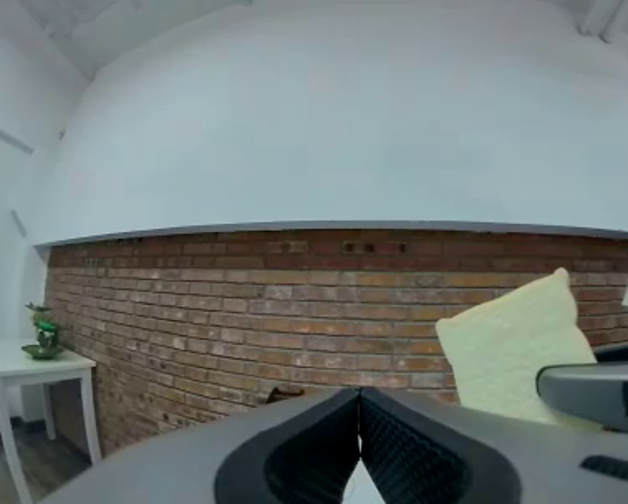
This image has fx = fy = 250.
For point <265, 219> and point <423, 173>, how much farther from the camera is the first (mm)? -> 112 mm
For point <138, 367> and point <219, 408>, how much farther from the camera is the first (mm)? -> 161 mm
For point <163, 88> and point <438, 101>, how much farther from the camera is the first (mm)? -> 483 mm
